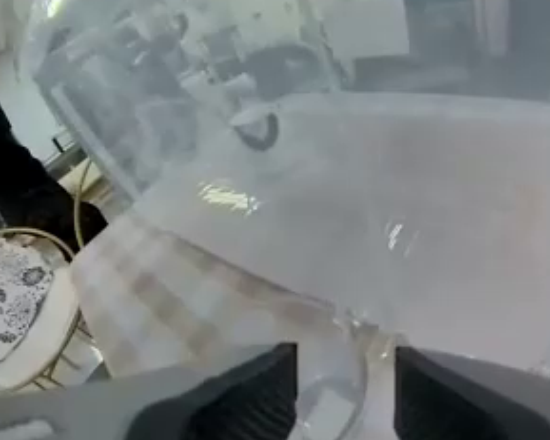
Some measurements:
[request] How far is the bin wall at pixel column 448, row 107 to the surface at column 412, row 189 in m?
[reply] roughly 0.211 metres
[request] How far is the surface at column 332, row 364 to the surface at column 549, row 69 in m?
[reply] roughly 0.452 metres
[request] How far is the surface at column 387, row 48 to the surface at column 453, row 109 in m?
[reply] roughly 0.146 metres
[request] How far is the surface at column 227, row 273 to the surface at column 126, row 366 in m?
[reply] roughly 0.156 metres
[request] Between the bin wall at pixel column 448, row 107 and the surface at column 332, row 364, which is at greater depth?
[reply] The bin wall at pixel column 448, row 107, by depth.
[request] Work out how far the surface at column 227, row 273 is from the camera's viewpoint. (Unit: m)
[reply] I'd say 0.340 metres.
